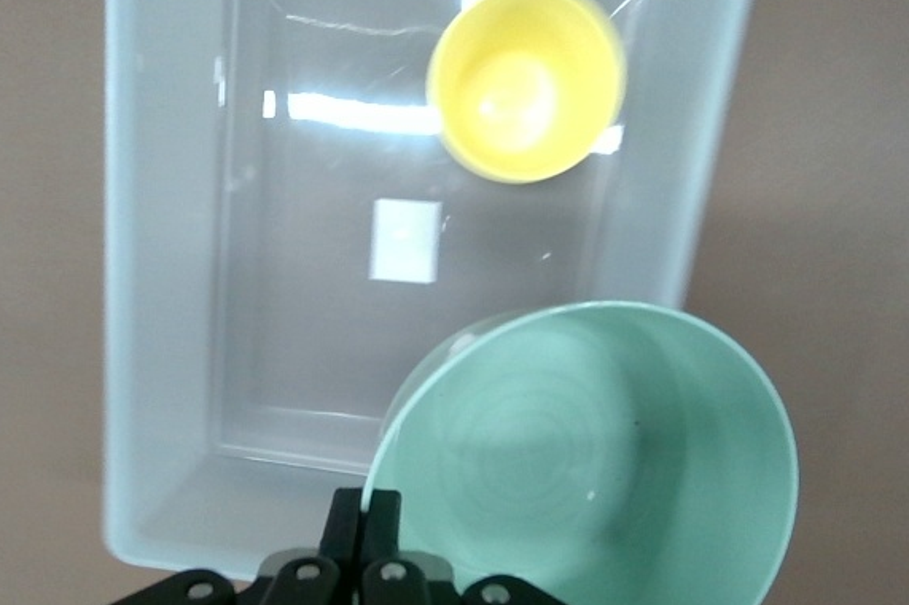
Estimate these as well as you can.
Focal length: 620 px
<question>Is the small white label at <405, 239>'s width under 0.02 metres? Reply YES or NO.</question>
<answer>NO</answer>
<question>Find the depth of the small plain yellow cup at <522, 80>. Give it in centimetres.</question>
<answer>About 32 centimetres</answer>
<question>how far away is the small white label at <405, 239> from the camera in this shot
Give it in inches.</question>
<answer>About 14 inches</answer>
